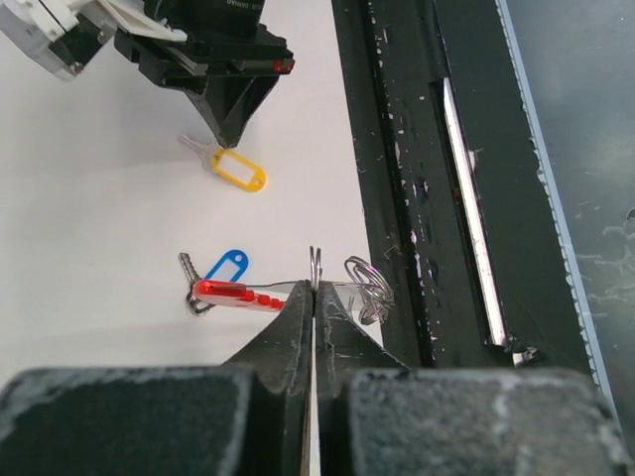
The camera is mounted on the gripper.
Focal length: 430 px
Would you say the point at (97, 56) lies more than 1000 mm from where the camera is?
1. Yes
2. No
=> 2
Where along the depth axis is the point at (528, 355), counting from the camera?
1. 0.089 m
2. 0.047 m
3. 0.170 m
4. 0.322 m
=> 4
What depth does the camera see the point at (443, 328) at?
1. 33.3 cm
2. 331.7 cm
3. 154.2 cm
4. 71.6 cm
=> 1
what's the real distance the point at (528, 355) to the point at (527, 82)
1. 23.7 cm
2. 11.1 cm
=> 1
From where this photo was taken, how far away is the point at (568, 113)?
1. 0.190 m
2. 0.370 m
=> 2
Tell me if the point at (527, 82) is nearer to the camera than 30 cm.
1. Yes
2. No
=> 2
